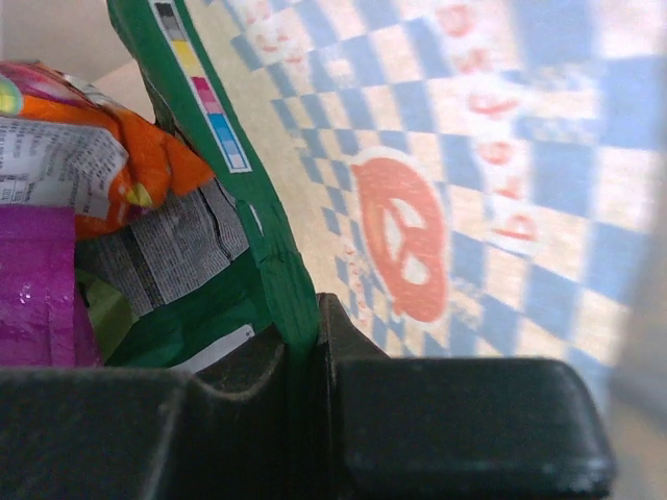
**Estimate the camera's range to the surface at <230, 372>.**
75 mm

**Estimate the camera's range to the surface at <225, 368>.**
79 mm

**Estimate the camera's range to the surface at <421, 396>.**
32 mm

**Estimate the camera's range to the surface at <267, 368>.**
79 mm

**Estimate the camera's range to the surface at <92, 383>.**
33 mm

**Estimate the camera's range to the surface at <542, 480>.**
29 mm

